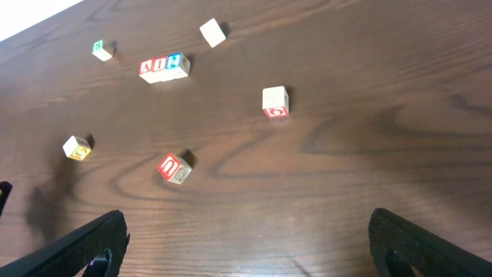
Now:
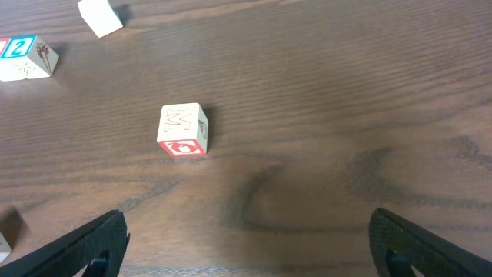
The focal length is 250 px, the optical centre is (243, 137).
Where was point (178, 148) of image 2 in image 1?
[273, 112]
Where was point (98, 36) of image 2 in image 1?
[212, 46]
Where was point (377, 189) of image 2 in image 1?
[393, 129]
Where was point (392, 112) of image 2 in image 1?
[408, 82]
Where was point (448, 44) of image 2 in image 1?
[459, 27]
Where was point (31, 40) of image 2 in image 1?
[179, 56]
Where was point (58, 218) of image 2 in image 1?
[211, 153]
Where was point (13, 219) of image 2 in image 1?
[189, 154]
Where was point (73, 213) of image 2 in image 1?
[218, 150]
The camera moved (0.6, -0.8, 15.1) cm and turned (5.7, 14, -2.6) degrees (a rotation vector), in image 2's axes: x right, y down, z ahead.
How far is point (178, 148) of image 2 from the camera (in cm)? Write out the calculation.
Match in image 1: (273, 112)
Lens distortion: small
With the camera's turn undone = (273, 112) rotated by (-5.7, -14, 2.6) degrees = (212, 137)
Disparity in x = 212 − 178 = 34 px
Pixels from centre = 212 − 243 = -31 px
Depth = (focal length × move right − pixels from centre × move ahead) ÷ disparity = (250 × 0.6 − (-31) × 15.1) ÷ 34 = (150 − (-468.1)) ÷ 34 = 618.1 ÷ 34 = 18.2 cm
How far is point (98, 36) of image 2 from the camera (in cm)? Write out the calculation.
Match in image 1: (212, 46)
Lens distortion: small
With the camera's turn undone = (212, 46) rotated by (-5.7, -14, 2.6) degrees = (153, 66)
Disparity in x = 153 − 98 = 55 px
Pixels from centre = 153 − 243 = -90 px
Depth = (focal length × move right − pixels from centre × move ahead) ÷ disparity = (250 × 0.6 − (-90) × 15.1) ÷ 55 = (150 − (-1359)) ÷ 55 = 1509 ÷ 55 = 27.4 cm
